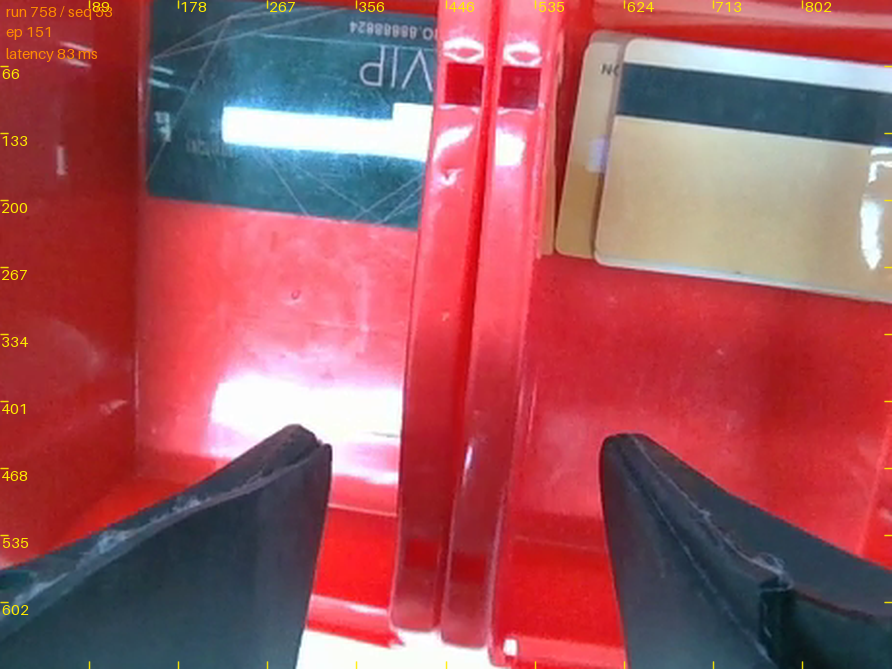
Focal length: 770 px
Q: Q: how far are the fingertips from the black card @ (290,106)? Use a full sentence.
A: The distance from the fingertips to the black card @ (290,106) is 4.4 in.
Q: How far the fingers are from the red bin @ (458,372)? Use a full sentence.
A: The separation between the fingertips and the red bin @ (458,372) measures 0.7 in.
